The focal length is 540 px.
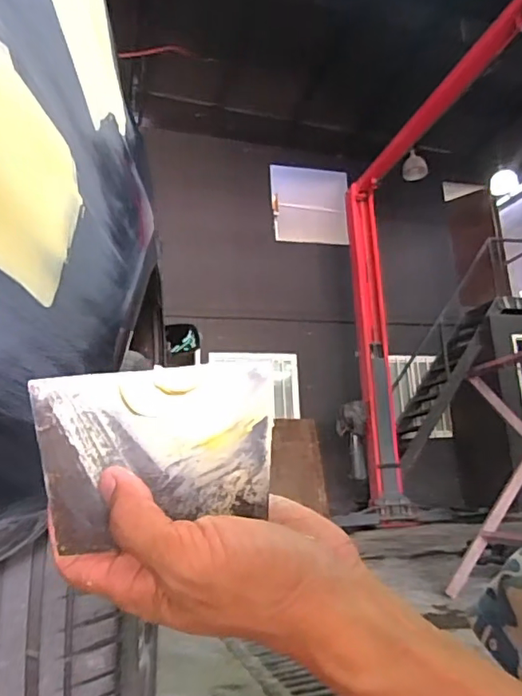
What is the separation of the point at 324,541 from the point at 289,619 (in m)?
0.04

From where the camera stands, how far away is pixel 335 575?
0.23m

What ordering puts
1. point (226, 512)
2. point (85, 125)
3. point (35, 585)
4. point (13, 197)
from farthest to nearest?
point (35, 585) > point (85, 125) > point (13, 197) > point (226, 512)

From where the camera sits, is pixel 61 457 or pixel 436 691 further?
pixel 61 457

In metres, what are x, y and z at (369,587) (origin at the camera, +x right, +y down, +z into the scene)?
(0.048, 0.105, 0.236)

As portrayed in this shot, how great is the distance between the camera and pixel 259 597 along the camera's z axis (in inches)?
8.34

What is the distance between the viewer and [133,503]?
23.3cm

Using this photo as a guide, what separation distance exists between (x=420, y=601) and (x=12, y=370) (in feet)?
7.52

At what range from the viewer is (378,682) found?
0.693ft

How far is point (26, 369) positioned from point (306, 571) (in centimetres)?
29.7

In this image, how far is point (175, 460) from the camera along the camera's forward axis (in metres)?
0.26

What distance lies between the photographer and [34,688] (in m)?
0.59

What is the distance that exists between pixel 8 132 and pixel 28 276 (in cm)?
10.1

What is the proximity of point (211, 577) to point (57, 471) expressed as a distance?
104 millimetres

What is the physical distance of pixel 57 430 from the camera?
0.27m

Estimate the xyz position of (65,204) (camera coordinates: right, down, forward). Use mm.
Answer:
(-165, -121, 455)

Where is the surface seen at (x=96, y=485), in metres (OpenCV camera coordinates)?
(-0.080, 0.067, 0.262)

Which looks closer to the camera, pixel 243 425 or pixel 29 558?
pixel 243 425

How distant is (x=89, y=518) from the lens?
262 mm

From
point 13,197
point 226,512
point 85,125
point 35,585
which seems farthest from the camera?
point 35,585

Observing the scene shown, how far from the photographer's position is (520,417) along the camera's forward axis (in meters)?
2.51

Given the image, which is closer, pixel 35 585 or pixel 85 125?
pixel 85 125

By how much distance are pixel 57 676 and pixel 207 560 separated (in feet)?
1.71
